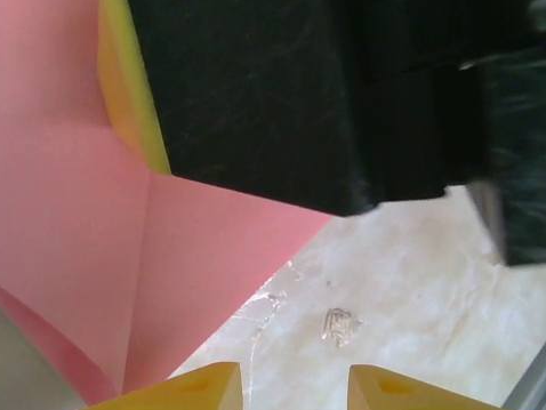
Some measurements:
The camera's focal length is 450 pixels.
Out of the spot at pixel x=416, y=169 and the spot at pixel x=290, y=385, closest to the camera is the spot at pixel x=416, y=169.
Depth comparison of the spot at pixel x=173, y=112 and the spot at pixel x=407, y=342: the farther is the spot at pixel x=407, y=342.
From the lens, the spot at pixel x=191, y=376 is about 0.082 m away.
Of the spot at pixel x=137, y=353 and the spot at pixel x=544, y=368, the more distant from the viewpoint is the spot at pixel x=544, y=368.
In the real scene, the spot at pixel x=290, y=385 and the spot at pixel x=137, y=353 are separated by 0.052 m, point to point.
